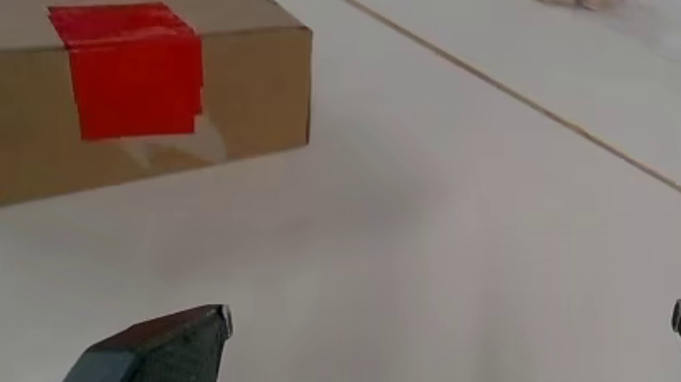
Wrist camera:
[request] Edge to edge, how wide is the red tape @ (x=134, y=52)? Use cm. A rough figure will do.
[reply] 4 cm
